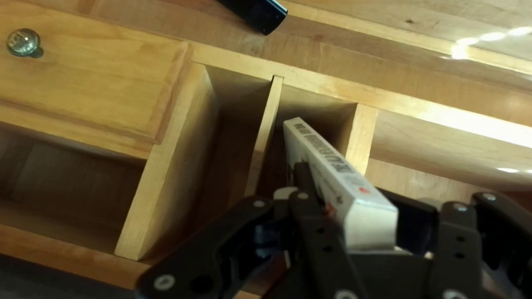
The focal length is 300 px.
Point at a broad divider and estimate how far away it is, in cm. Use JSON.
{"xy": [166, 179], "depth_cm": 23.2}
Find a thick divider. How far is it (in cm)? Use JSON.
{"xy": [362, 137], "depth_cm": 24.2}
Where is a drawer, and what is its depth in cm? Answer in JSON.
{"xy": [83, 74], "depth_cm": 22.4}
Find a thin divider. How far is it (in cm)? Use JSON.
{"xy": [266, 129], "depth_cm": 24.1}
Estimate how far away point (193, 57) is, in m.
0.251
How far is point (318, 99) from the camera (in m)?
0.260
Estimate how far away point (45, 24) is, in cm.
23.2
